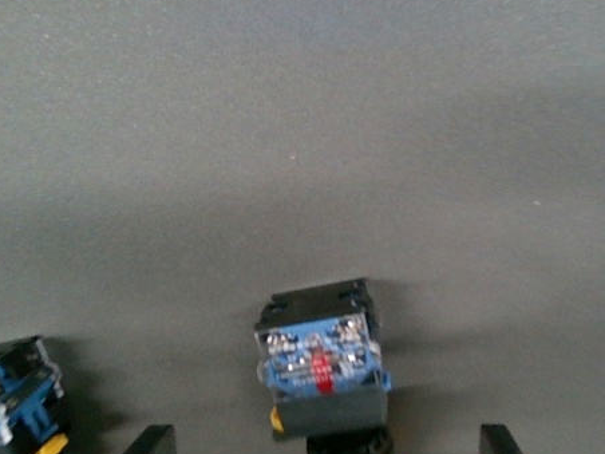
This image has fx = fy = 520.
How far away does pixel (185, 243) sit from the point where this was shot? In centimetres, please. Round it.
It's roughly 17 centimetres from the lens.

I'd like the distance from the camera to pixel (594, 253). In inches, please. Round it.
Close to 6 inches.

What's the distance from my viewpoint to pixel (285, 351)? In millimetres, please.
151 millimetres from the camera.

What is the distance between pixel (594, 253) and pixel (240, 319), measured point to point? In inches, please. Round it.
I get 5 inches.

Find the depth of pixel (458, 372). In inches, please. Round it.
The camera is 7 inches from pixel (458, 372).

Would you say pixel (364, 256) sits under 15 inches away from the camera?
Yep.

